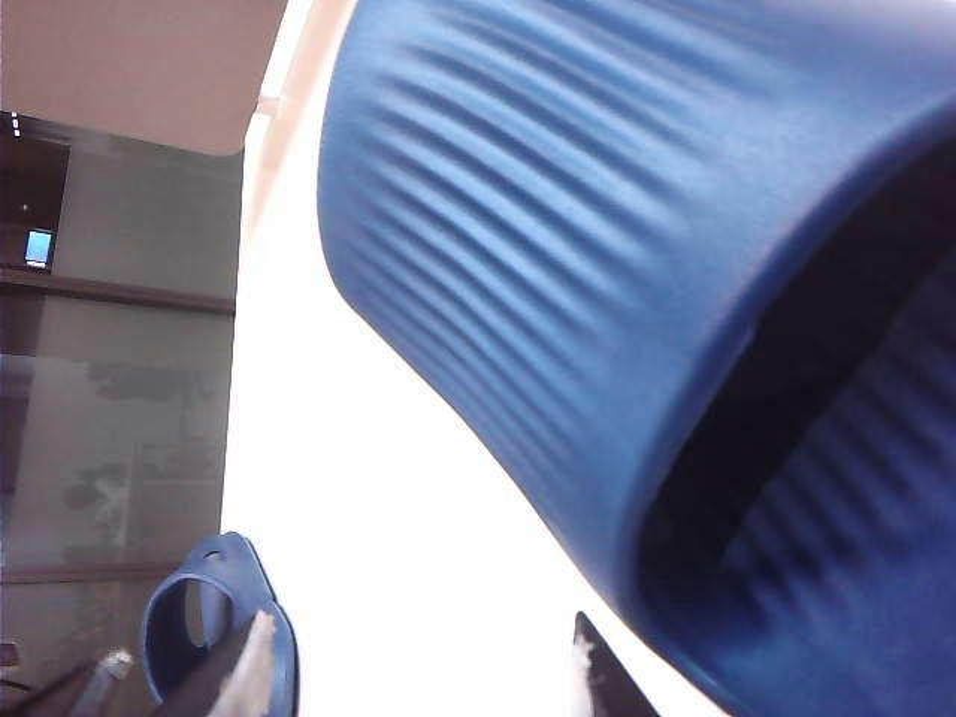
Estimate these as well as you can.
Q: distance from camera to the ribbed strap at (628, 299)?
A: It's about 8.6cm away.
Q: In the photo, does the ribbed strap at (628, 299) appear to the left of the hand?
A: Nope
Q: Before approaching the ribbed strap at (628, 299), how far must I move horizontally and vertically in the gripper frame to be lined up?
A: Move the gripper 2.7cm to the right and 4.3cm up.
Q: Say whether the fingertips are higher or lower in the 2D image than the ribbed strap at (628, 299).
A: The fingertips are lower in the 2D image.
